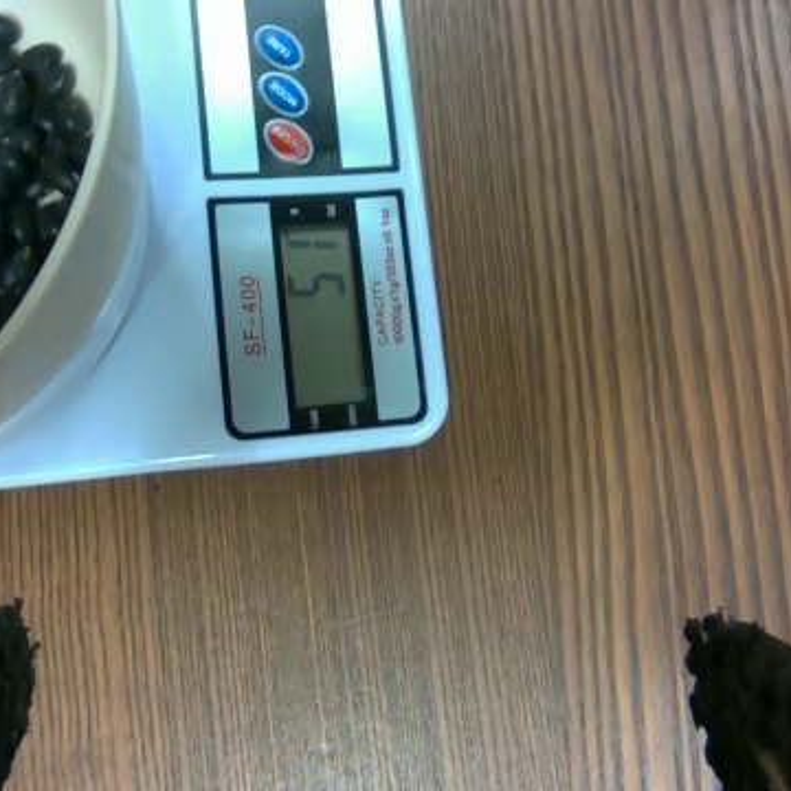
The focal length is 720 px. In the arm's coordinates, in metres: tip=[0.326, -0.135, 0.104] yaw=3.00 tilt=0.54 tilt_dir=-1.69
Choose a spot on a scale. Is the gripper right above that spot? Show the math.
Scale: at (262, 359)
Going straight down, the gripper lands at: (383, 541)
Gap right in the image ~ -0.034 m
Gap up in the image ~ 0.052 m
Image right, in the arm's axes = (cos(yaw), sin(yaw)) = (cos(3.00), sin(3.00)) = (-0.990, 0.141)
Image up, in the arm's axes = (-sin(yaw), cos(yaw)) = (-0.141, -0.990)
Move = gap right * image right + gap up * image up = -0.034 * (-0.990, 0.141) + 0.052 * (-0.141, -0.990) = (0.026, -0.056) m
Target = tip + move = (0.326, -0.135) + (0.026, -0.056) = (0.352, -0.191) m
Length of the move = sqrt(0.026**2 + (-0.056)**2) = 0.062 m
Lined up (within 0.02 m)? 0.062 >= 0.02, so no
